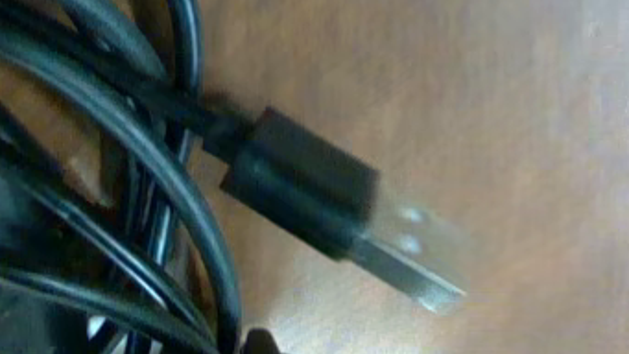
**From this vantage point, how far off is pixel (294, 0)?
(A) 10.7 cm (B) 7.2 cm**
B

**does pixel (399, 34) sit closer to the lens than pixel (246, 286) does
(A) No (B) Yes**
B

**Estimate depth: pixel (286, 353).
(A) 2.7 cm (B) 1.4 cm (C) 10.5 cm (D) 5.3 cm**
C

